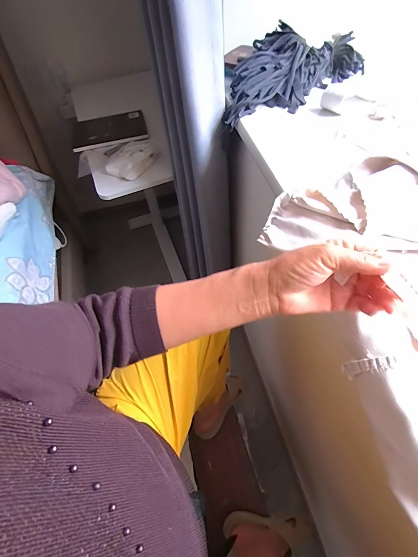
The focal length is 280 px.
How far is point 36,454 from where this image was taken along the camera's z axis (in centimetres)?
19.8

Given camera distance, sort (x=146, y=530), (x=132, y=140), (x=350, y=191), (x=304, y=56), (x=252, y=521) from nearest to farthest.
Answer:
(x=146, y=530) < (x=350, y=191) < (x=304, y=56) < (x=252, y=521) < (x=132, y=140)

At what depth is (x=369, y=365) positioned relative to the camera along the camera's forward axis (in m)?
0.32

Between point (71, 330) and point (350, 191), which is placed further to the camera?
point (350, 191)

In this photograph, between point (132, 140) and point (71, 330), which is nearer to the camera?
point (71, 330)

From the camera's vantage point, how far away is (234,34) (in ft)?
2.41

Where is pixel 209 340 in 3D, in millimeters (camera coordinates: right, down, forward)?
(1, 125, 574)

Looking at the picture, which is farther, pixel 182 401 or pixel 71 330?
pixel 182 401

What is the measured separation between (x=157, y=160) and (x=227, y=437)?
2.803 ft

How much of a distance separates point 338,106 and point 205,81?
0.27 m

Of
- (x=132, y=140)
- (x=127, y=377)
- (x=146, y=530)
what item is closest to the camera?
(x=146, y=530)

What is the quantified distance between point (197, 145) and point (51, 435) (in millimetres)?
599

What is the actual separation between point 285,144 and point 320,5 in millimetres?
479

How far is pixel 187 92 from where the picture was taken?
21.86 inches

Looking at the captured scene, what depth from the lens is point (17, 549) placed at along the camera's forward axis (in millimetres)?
165

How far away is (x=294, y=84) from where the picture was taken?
0.61 meters

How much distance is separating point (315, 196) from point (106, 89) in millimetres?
1183

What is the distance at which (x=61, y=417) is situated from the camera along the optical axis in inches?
8.79

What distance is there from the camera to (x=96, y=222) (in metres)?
1.65

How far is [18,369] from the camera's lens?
0.20m

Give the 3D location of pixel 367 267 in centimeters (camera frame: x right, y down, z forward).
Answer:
(14.5, -1.0, 25.8)

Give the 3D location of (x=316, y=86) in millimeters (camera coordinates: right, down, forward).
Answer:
(251, -447, 660)

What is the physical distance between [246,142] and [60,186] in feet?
4.30
